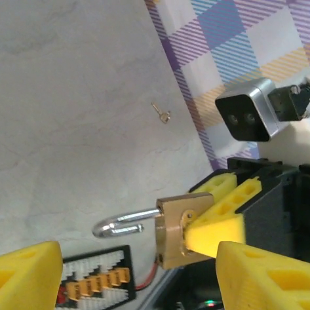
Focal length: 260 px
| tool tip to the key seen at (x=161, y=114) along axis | 17 in |
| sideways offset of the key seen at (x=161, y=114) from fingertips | 2 in to the right |
